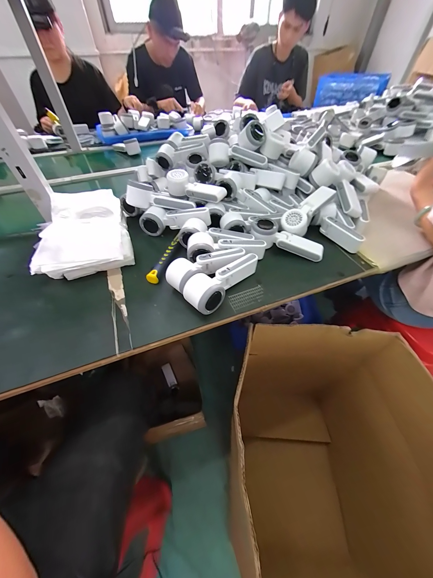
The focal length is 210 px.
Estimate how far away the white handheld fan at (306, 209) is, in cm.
50.8
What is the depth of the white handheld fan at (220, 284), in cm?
40.0
